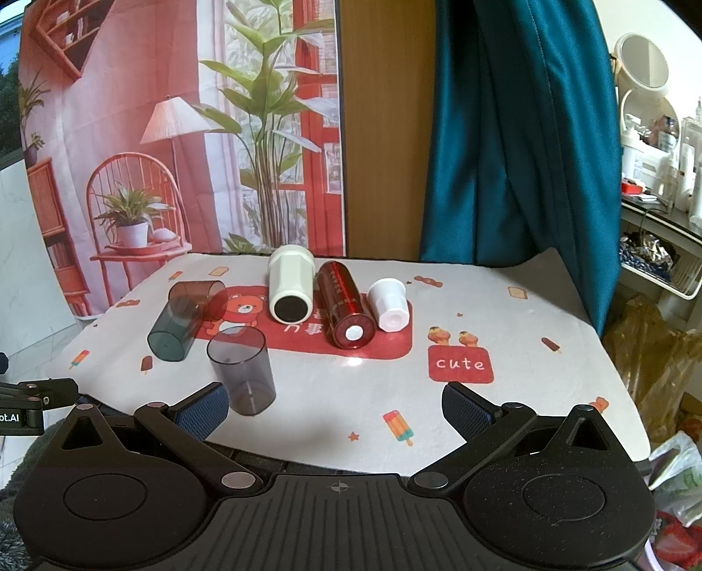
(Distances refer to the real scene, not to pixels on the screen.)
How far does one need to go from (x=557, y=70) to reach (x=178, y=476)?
576mm

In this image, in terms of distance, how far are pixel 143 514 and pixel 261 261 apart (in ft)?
2.459

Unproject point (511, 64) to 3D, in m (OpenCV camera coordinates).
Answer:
(0.280, -0.393, 0.365)

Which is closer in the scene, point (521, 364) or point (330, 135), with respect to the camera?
point (521, 364)

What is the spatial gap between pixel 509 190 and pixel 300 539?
0.658 meters

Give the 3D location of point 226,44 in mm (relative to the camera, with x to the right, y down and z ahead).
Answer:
(-308, -713, 636)

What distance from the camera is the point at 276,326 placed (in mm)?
539

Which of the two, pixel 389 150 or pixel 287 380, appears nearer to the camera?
pixel 287 380

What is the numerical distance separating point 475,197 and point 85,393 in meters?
0.793

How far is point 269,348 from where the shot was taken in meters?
0.489

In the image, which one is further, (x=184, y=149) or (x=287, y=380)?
(x=184, y=149)

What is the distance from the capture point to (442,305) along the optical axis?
0.574 meters

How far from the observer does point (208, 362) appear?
18.14 inches

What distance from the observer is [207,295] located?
51.5 centimetres

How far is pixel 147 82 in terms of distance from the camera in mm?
668

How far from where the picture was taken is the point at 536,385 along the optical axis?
1.277 ft

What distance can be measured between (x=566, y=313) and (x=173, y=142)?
42.81 inches

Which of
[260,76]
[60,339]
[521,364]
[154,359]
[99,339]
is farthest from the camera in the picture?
[60,339]

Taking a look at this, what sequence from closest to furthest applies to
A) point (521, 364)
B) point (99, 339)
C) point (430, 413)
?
point (430, 413), point (521, 364), point (99, 339)

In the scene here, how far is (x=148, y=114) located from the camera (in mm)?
726

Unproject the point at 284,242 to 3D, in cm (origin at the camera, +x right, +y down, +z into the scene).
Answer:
(-16.8, -19.7, 97.7)

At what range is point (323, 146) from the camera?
824 millimetres

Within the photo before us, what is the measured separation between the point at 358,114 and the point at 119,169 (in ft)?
2.503
